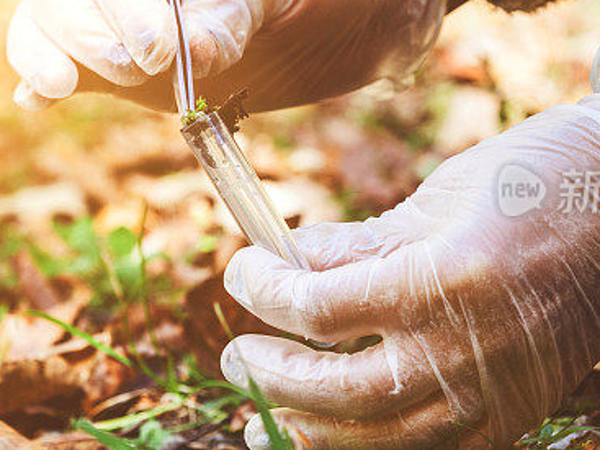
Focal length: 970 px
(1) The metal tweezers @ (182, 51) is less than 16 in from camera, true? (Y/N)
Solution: Y
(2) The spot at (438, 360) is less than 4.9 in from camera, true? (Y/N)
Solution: N
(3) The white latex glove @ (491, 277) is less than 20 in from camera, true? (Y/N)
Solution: Y
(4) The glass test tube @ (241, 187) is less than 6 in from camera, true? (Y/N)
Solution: N
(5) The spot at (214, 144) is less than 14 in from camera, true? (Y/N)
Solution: Y
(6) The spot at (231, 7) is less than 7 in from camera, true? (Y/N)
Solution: N
